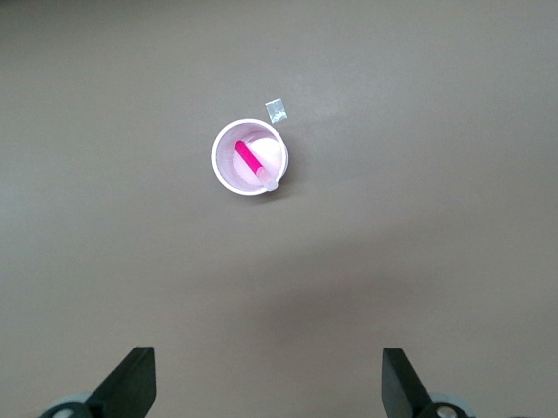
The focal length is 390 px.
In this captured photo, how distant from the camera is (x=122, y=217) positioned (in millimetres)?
587

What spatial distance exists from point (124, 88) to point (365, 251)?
422mm

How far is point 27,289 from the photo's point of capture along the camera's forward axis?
0.613 m

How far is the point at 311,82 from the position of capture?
541 millimetres

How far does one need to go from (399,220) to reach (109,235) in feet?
1.417

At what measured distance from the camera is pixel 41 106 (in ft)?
1.906

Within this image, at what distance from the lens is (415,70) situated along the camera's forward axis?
1.726 ft

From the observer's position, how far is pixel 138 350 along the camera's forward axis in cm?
14.6

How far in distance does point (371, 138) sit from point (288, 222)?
0.554ft

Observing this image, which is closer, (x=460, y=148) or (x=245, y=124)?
(x=245, y=124)

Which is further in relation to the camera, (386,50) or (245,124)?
(386,50)

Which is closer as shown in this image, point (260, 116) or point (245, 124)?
point (245, 124)

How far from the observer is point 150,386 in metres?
0.148

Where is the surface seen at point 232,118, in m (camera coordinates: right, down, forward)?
(-0.066, -0.130, 0.557)

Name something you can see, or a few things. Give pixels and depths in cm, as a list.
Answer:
- marker (251,161): 51.2 cm

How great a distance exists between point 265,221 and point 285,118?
5.98 inches

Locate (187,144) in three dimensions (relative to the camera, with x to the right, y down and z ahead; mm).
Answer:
(-132, -94, 567)

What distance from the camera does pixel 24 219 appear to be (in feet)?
1.974
